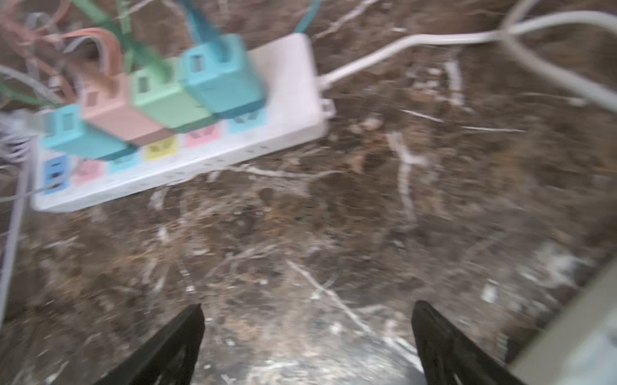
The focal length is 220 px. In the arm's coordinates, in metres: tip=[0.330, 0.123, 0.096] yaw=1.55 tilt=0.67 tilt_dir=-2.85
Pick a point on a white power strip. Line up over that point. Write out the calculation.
White power strip: pixel (290, 123)
Spot straight below the gripper: (331, 273)
Offset right in the picture ~ -0.024 m
Offset up in the picture ~ 0.111 m
Picture right, in the arm's axes = (cos(yaw), sin(yaw)) = (cos(1.55), sin(1.55)) = (0.021, 1.000)
Picture up, in the arm's axes = (-sin(yaw), cos(yaw)) = (-1.000, 0.021)
Move = offset right * picture right + offset up * picture up = -0.024 * (0.021, 1.000) + 0.111 * (-1.000, 0.021) = (-0.112, -0.022) m
New position = tip + move = (0.330, 0.123) + (-0.112, -0.022) = (0.218, 0.101) m
Distance to move = sqrt((-0.112)**2 + (-0.022)**2) = 0.114 m
Lined up before moving (within 0.02 m)? 0.114 >= 0.02, so no
